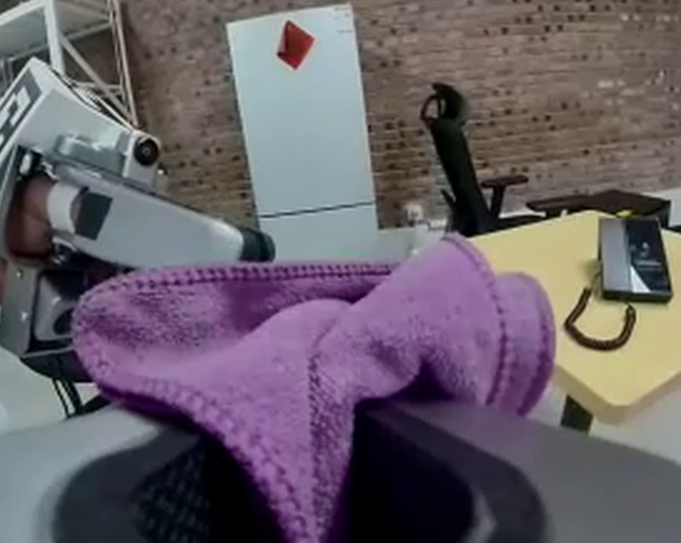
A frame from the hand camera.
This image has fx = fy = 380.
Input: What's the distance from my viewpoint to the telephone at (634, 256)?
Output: 0.571 metres.
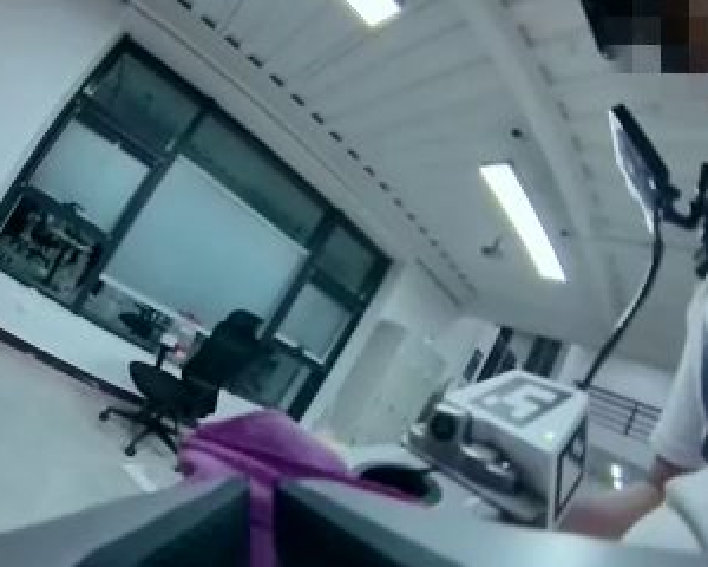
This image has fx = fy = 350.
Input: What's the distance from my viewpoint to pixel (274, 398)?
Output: 3.506 metres.
